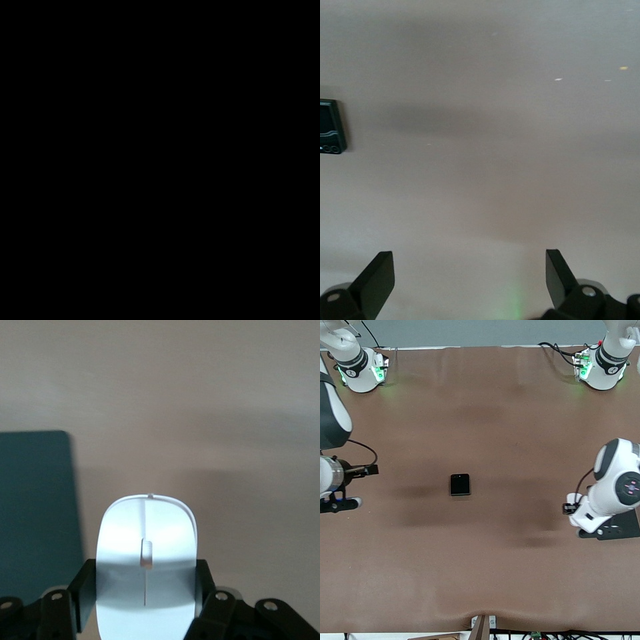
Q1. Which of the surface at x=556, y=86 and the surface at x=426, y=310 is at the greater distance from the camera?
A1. The surface at x=426, y=310.

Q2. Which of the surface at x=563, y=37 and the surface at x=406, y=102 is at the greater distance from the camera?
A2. The surface at x=406, y=102.

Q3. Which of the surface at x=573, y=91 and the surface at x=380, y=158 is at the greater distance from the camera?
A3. The surface at x=380, y=158.

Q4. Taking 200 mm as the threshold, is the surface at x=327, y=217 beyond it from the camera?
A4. Yes.

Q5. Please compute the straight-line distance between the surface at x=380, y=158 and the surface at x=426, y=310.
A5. About 420 mm.

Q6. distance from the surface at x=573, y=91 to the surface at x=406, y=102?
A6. About 228 mm.

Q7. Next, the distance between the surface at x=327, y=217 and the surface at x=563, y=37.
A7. About 503 mm.

